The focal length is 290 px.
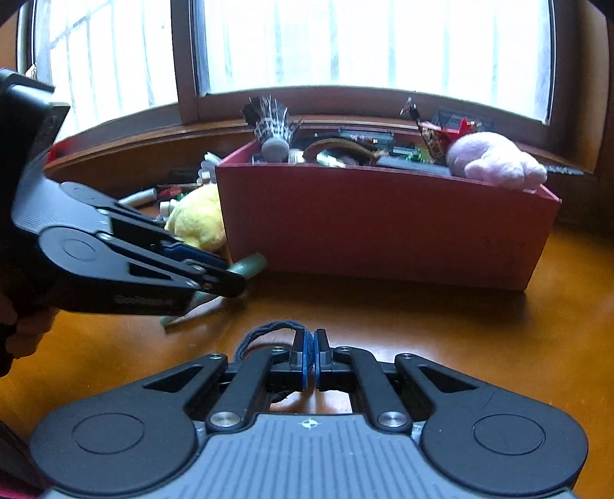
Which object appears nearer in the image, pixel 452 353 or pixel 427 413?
pixel 427 413

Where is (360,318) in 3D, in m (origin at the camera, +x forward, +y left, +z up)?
(0.205, -0.036, -0.037)

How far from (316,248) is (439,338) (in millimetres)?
117

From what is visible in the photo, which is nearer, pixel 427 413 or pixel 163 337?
pixel 427 413

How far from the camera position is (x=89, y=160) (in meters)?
0.416

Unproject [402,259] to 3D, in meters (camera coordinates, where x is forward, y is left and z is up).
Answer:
(0.221, -0.072, 0.007)

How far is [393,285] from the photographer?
231 millimetres

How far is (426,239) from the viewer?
0.206 m

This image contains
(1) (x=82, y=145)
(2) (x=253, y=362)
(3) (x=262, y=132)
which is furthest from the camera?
(1) (x=82, y=145)

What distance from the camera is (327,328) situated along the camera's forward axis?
199mm

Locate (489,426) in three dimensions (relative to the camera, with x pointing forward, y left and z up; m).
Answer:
(0.048, -0.040, -0.035)

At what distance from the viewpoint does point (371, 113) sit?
1.355 feet

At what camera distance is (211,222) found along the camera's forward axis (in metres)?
0.248

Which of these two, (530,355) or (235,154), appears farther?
(235,154)

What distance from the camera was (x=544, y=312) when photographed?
19.4 centimetres

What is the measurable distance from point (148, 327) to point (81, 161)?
492 millimetres

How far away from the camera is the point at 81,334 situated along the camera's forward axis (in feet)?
0.619

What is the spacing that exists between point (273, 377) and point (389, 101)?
0.453m

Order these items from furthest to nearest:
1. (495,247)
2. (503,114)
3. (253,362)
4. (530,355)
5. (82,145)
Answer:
1. (82,145)
2. (503,114)
3. (495,247)
4. (530,355)
5. (253,362)

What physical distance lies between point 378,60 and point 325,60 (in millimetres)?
108

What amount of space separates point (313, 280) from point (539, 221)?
0.198 m

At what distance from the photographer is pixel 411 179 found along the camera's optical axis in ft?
0.590

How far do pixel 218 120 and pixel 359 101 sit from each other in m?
0.245
